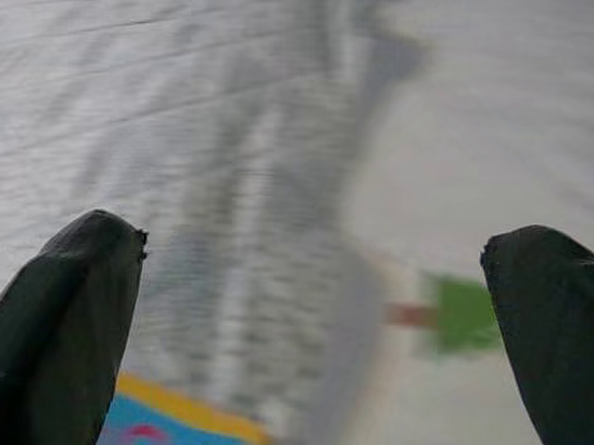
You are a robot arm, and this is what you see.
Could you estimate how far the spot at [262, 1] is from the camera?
70.9 centimeters, roughly.

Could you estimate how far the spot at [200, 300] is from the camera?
34.7 centimeters, roughly.

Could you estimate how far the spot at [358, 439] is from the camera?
20.3 centimeters, roughly.

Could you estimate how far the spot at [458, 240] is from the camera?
23.3 centimeters, roughly.

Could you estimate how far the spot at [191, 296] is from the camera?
34.7 centimeters, roughly.

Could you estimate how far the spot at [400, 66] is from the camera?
37.5 centimeters, roughly.

